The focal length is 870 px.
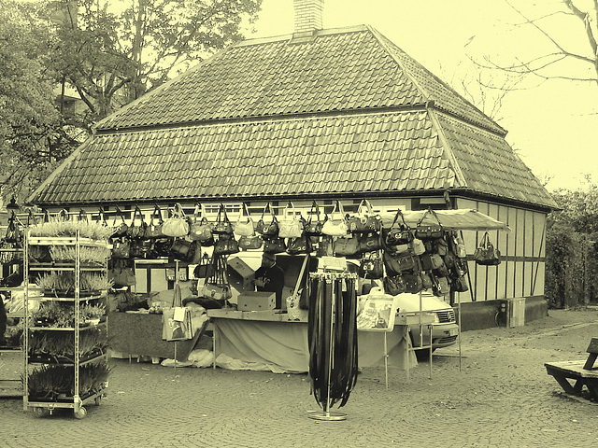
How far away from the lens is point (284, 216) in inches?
531

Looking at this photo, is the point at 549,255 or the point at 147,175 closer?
the point at 147,175

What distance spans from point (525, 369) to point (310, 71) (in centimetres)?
1238

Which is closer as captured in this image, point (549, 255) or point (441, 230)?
point (441, 230)

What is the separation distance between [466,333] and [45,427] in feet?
41.7

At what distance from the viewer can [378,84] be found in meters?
22.3

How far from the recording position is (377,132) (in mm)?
20953

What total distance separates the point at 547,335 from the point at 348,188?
228 inches

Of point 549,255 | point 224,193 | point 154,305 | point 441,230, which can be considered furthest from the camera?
point 549,255

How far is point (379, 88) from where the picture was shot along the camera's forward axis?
22.1 m

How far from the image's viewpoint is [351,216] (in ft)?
42.0

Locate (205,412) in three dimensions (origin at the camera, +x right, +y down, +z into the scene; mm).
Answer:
(-1093, 2192, 10125)

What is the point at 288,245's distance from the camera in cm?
1348

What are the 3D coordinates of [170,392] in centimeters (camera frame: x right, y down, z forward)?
(-172, 225, 1162)

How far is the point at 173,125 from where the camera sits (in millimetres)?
24172

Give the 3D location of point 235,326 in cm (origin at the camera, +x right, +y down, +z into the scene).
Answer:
(-101, 164, 1394)

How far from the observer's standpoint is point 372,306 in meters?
12.1

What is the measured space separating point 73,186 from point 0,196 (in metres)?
10.9

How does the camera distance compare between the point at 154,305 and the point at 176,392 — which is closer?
the point at 176,392

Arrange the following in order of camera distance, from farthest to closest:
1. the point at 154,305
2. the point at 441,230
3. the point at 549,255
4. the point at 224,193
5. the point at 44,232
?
1. the point at 549,255
2. the point at 224,193
3. the point at 154,305
4. the point at 441,230
5. the point at 44,232

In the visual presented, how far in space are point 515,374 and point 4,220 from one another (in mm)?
16724

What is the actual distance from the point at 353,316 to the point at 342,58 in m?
15.4

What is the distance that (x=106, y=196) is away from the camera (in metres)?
23.0
